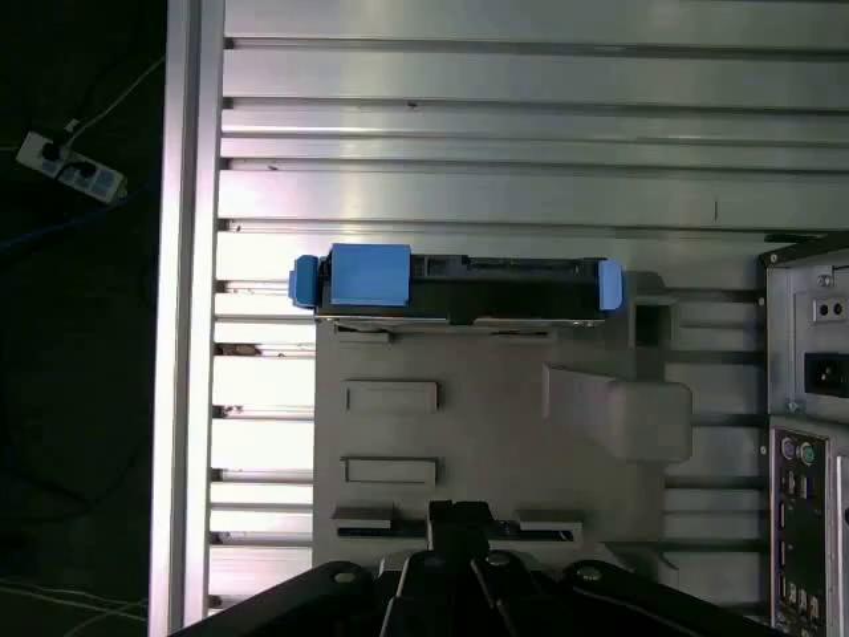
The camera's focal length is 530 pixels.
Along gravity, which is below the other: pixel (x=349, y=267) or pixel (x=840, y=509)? Pixel (x=840, y=509).
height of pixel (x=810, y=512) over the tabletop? About 4.0 cm.
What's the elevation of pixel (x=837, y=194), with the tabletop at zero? About 0.0 cm.
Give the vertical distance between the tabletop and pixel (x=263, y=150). About 0.0 cm.
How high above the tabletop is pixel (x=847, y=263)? About 5.1 cm.
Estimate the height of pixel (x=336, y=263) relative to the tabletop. About 15.9 cm.
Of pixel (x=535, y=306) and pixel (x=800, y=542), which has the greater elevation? Pixel (x=535, y=306).
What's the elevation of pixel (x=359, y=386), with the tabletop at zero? About 1.8 cm.
